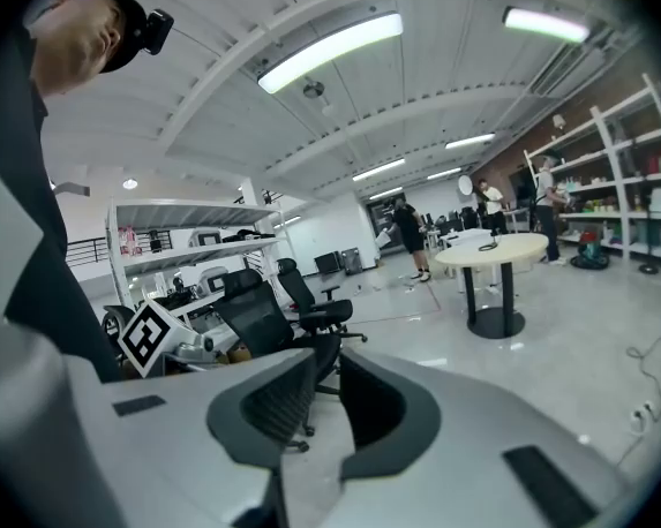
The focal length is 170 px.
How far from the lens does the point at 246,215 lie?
2.061 meters

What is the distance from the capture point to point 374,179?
15.942 ft

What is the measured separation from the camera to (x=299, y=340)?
54.63 inches

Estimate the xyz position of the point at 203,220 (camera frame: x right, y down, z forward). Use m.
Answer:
(-1.420, -0.484, 1.665)

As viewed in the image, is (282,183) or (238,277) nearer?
(238,277)

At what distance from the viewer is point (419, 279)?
10.531 feet

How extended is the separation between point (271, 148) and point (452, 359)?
339.6 centimetres

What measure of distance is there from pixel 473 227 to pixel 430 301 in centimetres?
256.7

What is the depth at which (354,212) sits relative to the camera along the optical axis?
516.2 cm

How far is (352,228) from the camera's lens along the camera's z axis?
5.282 metres

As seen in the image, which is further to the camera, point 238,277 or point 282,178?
point 282,178

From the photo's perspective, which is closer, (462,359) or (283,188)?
(462,359)

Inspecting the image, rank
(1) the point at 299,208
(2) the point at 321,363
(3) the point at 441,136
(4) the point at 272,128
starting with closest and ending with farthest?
(2) the point at 321,363, (4) the point at 272,128, (3) the point at 441,136, (1) the point at 299,208

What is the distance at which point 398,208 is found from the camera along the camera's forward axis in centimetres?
300.9

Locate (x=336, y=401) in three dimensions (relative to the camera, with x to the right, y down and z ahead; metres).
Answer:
(0.041, 1.017, 1.083)

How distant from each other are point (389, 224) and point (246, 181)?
4376mm

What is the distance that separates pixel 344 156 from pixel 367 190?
7.581ft

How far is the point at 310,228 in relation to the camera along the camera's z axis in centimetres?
557.6

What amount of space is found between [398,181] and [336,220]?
2.414 m

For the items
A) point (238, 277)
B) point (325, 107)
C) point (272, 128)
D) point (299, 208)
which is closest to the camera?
point (238, 277)

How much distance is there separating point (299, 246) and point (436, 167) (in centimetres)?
525.4

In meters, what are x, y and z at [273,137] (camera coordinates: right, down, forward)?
(-0.810, -1.809, 2.102)

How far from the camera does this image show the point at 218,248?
145.5cm
